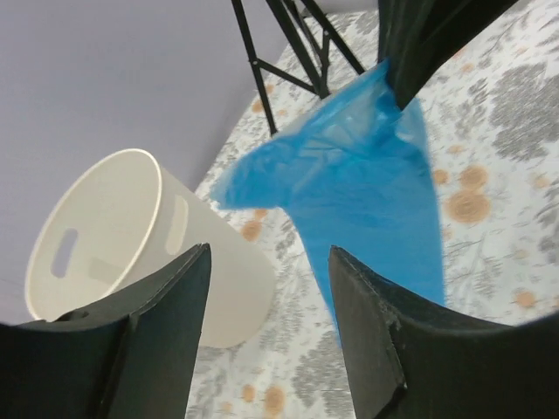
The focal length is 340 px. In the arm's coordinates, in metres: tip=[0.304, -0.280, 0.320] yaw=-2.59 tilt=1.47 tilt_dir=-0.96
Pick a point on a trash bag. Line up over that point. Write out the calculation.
Trash bag: at (346, 170)
Going straight down, the gripper lands at: (405, 362)
Gap right in the image ≈ 0.032 m (measured parallel to the ground, though from here the point appears left of the landing spot)
Gap up in the image ≈ 0.053 m
Image right, in the arm's axes = (cos(yaw), sin(yaw)) = (cos(-2.59), sin(-2.59)) = (-0.852, -0.524)
Image up, in the arm's axes = (-sin(yaw), cos(yaw)) = (0.524, -0.852)
Move = gap right × image right + gap up × image up = 0.032 × (-0.852, -0.524) + 0.053 × (0.524, -0.852) = (0.001, -0.062) m
Goal = tip + move = (0.304, -0.280) + (0.001, -0.062) = (0.305, -0.342) m
Distance to move = √(0.001² + (-0.062)²) = 0.062 m
Lined up already (within 0.02 m)? 0.062 ≥ 0.02, so no
